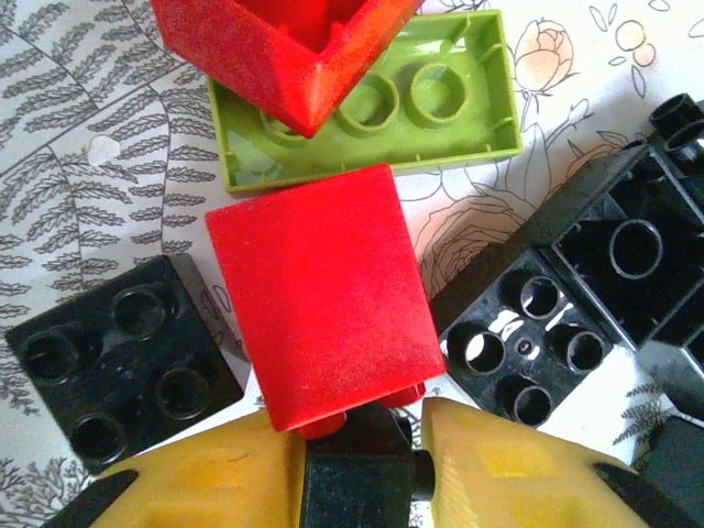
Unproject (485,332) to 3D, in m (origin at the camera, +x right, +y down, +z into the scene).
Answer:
(0.028, 0.015, 0.092)

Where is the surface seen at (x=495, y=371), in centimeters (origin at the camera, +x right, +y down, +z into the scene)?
(2.9, 2.2, 8.9)

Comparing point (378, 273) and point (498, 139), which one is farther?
point (498, 139)

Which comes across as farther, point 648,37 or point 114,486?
point 648,37

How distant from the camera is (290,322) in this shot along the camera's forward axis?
0.212 feet

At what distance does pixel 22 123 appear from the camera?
0.298 feet

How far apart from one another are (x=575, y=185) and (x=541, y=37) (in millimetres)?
39

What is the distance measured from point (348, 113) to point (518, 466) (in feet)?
0.252

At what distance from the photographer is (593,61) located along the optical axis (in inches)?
4.37

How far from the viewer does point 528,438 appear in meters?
0.071

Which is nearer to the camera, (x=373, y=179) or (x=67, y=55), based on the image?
(x=373, y=179)

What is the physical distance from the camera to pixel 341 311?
6.6 centimetres

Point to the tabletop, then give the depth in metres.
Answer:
(66,132), 0.092 metres

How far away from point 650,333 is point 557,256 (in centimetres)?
2.7

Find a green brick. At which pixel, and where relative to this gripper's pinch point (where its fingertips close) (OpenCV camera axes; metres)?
(462, 99), offset (0.022, -0.070, 0.000)

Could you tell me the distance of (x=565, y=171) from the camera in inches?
4.38

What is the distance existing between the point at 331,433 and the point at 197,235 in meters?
0.053

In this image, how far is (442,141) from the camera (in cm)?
9.8

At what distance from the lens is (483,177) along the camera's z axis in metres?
0.108
